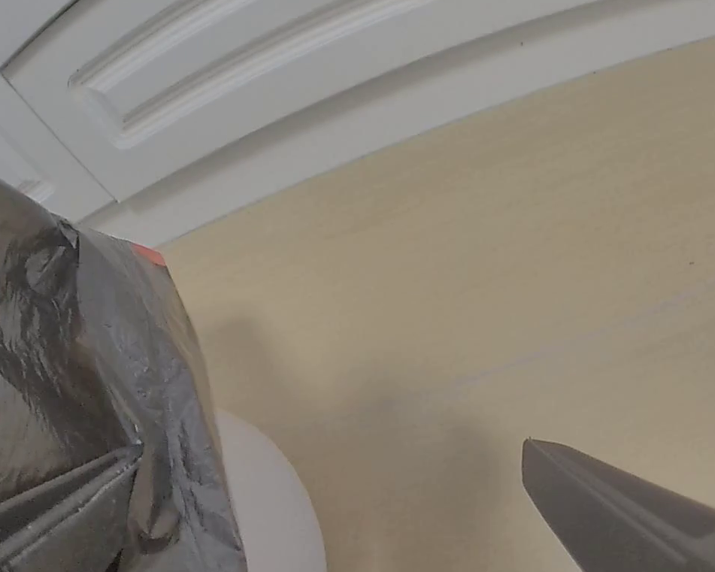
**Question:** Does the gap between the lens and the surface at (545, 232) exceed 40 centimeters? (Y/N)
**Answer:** N

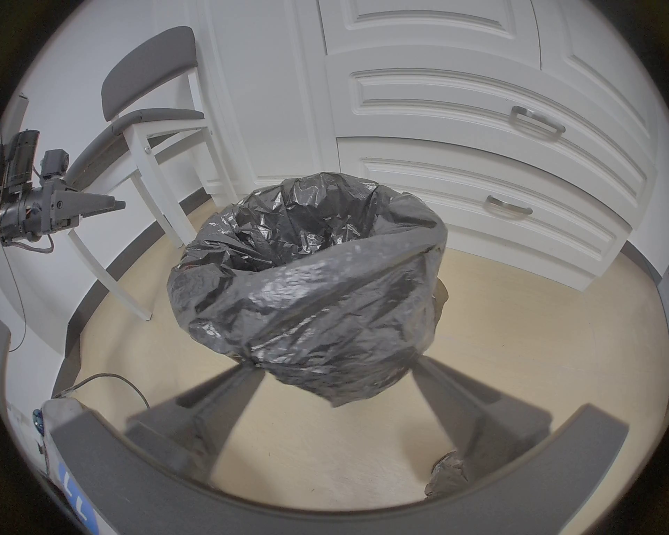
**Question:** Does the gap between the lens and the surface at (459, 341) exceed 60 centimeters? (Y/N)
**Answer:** N

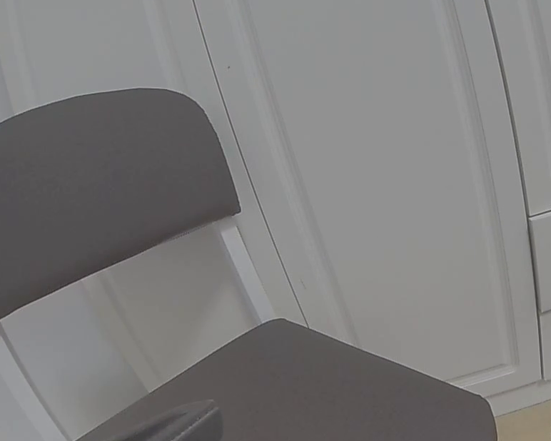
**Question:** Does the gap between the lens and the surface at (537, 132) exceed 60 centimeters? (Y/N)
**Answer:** N

